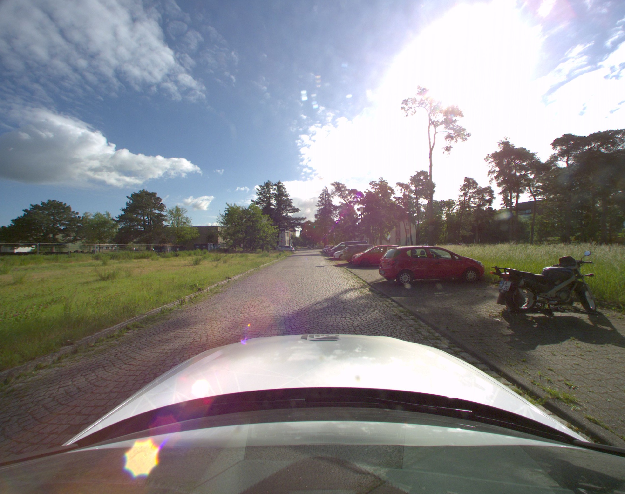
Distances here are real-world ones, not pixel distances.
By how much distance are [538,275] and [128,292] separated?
10338 mm

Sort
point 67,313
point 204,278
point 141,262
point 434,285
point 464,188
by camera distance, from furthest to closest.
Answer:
point 464,188, point 141,262, point 204,278, point 434,285, point 67,313

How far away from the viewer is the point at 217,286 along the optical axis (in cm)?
926

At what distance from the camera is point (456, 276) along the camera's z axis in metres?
8.78

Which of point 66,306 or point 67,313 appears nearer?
point 67,313

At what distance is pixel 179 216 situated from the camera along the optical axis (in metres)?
71.2

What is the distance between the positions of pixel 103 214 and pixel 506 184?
108973 mm

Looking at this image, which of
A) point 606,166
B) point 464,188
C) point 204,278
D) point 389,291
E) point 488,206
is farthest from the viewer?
point 464,188

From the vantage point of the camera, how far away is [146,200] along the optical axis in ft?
230

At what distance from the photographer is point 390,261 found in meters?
8.87

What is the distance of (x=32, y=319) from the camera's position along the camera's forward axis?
13.5 feet

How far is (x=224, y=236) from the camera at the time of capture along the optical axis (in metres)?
46.6

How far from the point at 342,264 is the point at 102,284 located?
13.6 metres

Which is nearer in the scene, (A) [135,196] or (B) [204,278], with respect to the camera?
(B) [204,278]

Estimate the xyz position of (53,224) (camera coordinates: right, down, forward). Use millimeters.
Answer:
(-79178, -6386, 70391)

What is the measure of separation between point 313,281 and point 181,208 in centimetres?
7876

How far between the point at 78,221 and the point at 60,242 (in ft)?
27.7

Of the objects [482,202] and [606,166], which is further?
[482,202]

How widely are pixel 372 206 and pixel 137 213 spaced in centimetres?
6526

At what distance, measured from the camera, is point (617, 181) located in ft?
117

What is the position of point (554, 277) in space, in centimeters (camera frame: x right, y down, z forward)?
(501, 67, 492)

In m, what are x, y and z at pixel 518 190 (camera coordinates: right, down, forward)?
(36.74, -9.92, 42.53)

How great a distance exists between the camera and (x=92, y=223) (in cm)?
6969
